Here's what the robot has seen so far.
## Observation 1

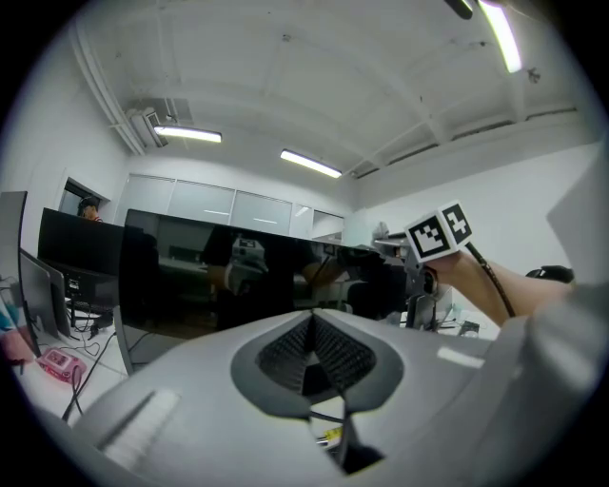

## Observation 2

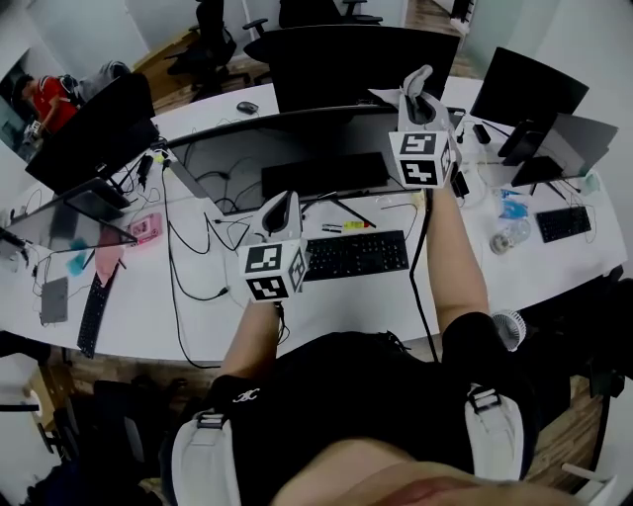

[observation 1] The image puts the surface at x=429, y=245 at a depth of 0.6 feet.
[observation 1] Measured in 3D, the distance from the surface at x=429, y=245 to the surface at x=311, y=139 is 10.9 feet.
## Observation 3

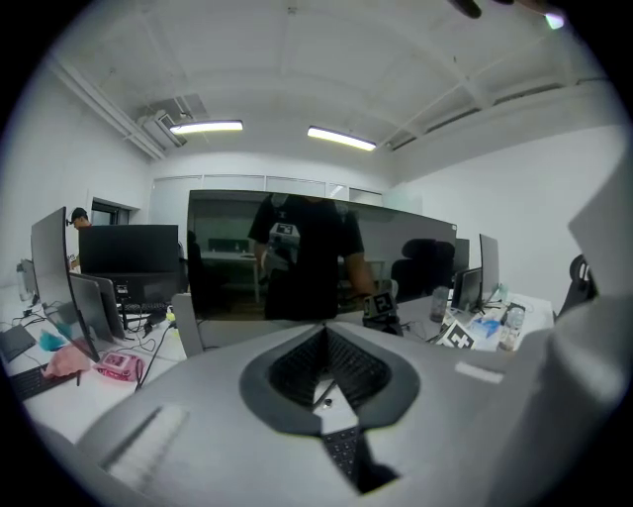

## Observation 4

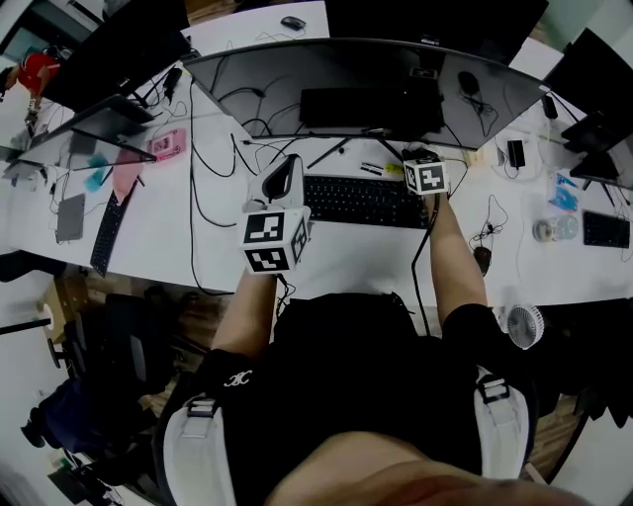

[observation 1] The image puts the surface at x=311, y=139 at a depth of 8.8 feet.
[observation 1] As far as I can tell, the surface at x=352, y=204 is 12.3 feet from the camera.
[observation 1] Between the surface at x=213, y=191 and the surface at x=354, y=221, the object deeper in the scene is the surface at x=354, y=221.
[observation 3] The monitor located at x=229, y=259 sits 0.7 feet from the camera.
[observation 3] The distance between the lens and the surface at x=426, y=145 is 7.3 feet.
